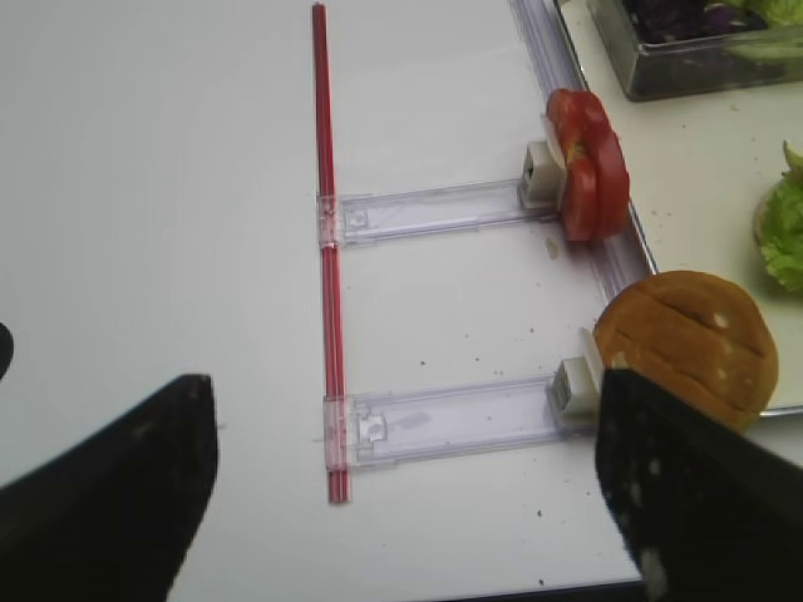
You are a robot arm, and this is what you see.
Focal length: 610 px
Query: Where's the tomato slice at pixel (579, 210) relative to the claw, left or right? Reply in plain English.
Result: Easy: right.
Query: How much further along its pointing direction must the tool tip go to reach the level of the tomato slice at pixel (579, 210)? Reply in plain English.
Result: That'd be 0.223 m.
